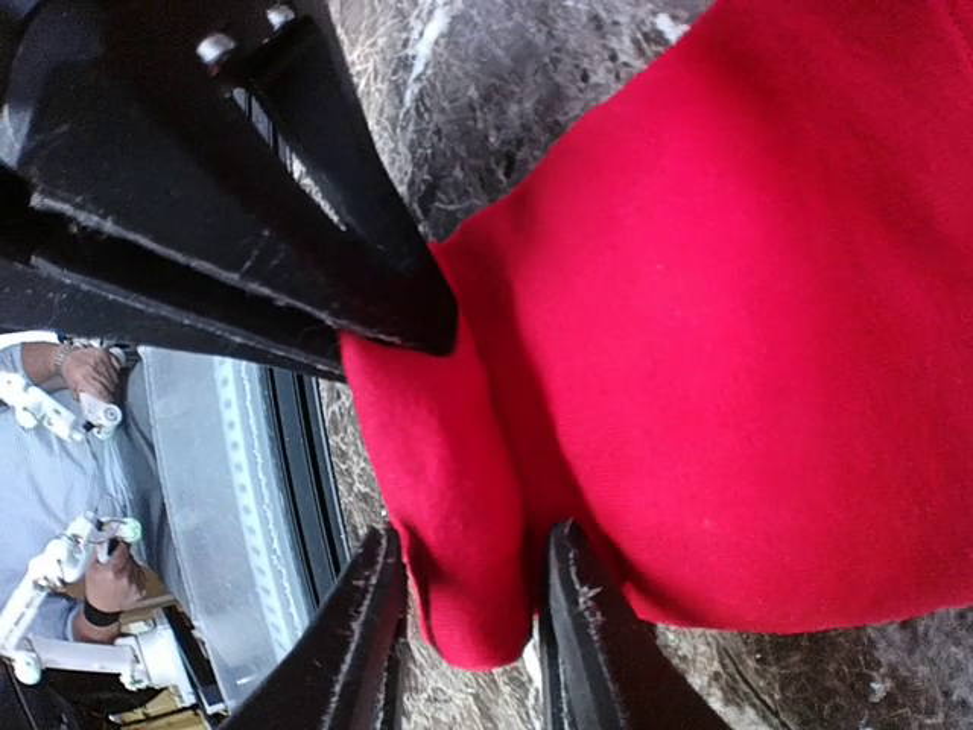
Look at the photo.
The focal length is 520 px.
Taken left-right from the claw, the red fabric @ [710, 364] is located 3.0 cm to the right.
The range from the camera to the red fabric is 6.3 cm.
